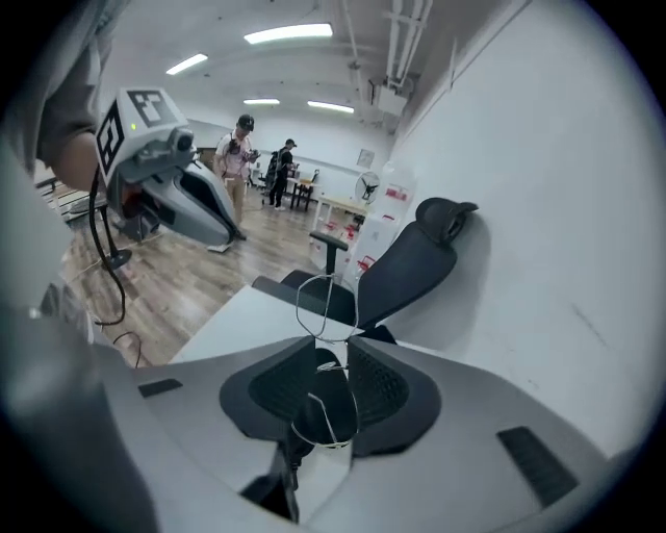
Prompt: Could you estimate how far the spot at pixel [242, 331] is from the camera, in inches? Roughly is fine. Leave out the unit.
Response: 11

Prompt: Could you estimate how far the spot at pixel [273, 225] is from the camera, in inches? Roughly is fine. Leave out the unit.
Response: 116

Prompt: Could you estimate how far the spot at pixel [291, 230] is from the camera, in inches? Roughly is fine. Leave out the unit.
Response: 117

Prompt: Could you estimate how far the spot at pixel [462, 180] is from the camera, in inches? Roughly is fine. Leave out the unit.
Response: 20

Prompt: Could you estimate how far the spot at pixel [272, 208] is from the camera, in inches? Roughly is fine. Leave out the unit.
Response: 152

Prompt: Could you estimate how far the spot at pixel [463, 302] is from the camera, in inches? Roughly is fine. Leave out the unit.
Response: 15

